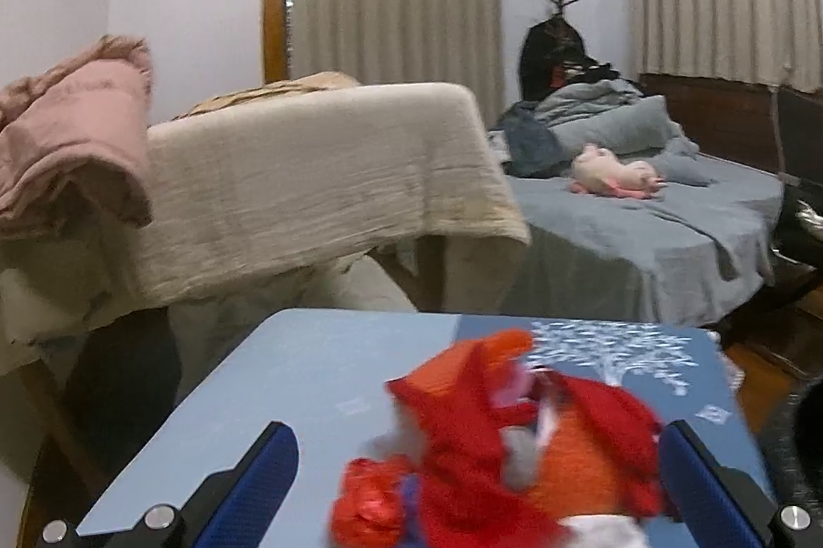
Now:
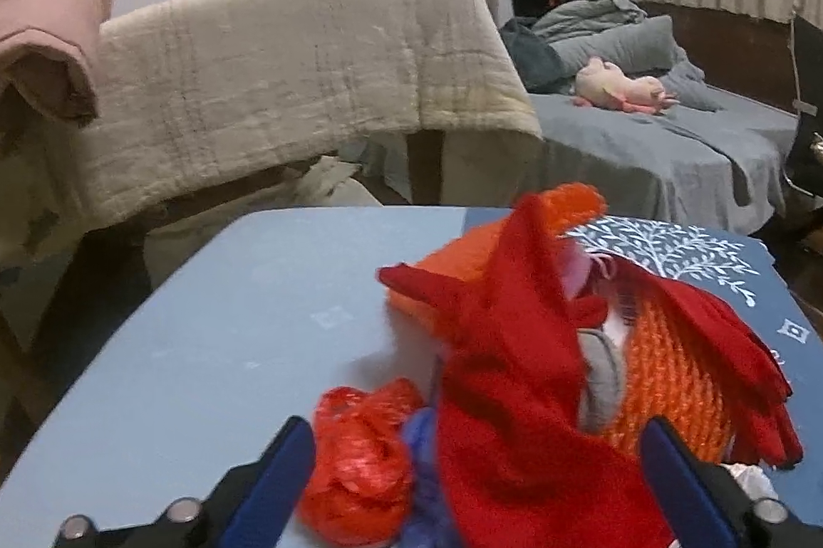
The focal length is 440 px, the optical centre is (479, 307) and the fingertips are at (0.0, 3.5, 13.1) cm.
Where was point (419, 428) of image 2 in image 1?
[409, 485]
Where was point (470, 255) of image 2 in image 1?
[442, 376]
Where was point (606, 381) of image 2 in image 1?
[523, 460]
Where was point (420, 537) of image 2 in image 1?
out of view
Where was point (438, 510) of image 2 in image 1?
[419, 533]
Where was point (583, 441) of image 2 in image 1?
[503, 496]
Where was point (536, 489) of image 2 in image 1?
[474, 523]
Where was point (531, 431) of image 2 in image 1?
[472, 489]
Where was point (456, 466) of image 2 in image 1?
[428, 508]
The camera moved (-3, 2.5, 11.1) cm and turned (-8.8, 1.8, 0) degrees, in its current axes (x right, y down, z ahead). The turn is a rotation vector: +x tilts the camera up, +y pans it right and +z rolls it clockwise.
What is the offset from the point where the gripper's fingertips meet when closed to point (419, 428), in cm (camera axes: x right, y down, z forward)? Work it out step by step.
In image 1: (409, 485)
Lens distortion: too large to triangulate
Depth by eye ≈ 17.9 cm
Right of the camera ≈ -2.5 cm
Down from the camera ≈ 5.1 cm
From the fingertips = (right, down, depth) - fingertips = (-2.5, 5.1, 17.9) - (0.0, 3.5, 13.1) = (-2.5, 1.6, 4.8) cm
Between the fingers? no
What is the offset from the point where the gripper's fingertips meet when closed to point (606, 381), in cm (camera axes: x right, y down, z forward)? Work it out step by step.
In image 1: (523, 460)
Lens distortion: small
With the camera's turn undone = (523, 460) rotated by (8.8, -1.8, 0) degrees = (508, 387)
Shift in x = 508 - 606 = -98 px
Pixels from centre = 508 - 479 = 29 px
Depth = (focal length · move right - pixels from centre · move ahead) / shift = (440 · (-3) - 29 · 11.1) / (-98) = (-1320 - 321.9) / (-98) = -1641.9 / (-98) = 16.8 cm
Right of the camera ≈ 5.0 cm
Down from the camera ≈ 2.9 cm
From the fingertips = (right, down, depth) - fingertips = (5.0, 2.9, 16.8) - (0.0, 3.5, 13.1) = (5.0, -0.6, 3.7) cm
Between the fingers? no
